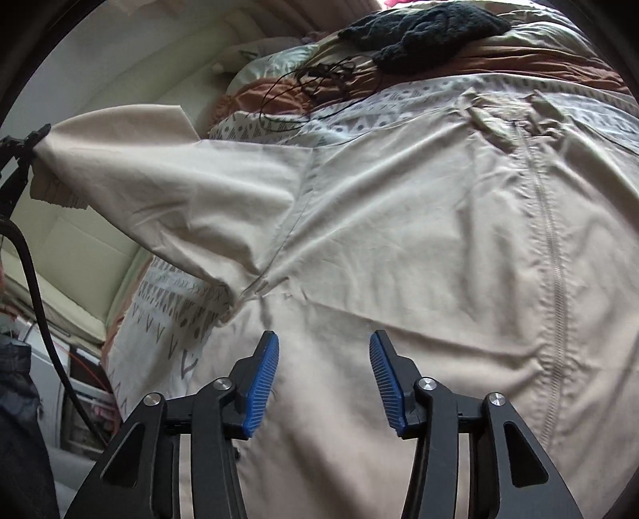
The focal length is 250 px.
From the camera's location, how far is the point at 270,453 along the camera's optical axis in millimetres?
166

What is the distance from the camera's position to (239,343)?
10.21 inches

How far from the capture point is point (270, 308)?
0.261 meters

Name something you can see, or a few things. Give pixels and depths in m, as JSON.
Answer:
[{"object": "large beige zip-front jacket", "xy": [399, 223], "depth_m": 0.248}]

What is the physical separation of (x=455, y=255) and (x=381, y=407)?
142mm

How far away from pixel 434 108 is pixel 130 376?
2.600ft

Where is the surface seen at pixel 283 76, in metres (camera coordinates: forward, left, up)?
(0.604, 0.129, 0.647)

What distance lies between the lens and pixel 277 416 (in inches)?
7.09

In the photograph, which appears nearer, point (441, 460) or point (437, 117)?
point (441, 460)

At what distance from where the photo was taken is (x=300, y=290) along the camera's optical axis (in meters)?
0.252

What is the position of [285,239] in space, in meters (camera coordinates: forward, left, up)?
(0.315, 0.048, 0.046)

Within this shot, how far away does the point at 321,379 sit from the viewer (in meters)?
0.191

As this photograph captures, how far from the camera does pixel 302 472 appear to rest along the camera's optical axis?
0.477 ft

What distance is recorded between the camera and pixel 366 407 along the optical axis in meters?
0.165

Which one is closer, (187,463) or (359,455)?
(359,455)

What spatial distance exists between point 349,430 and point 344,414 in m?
0.014

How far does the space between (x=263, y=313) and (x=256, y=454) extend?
0.494ft

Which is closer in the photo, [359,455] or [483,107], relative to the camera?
[359,455]
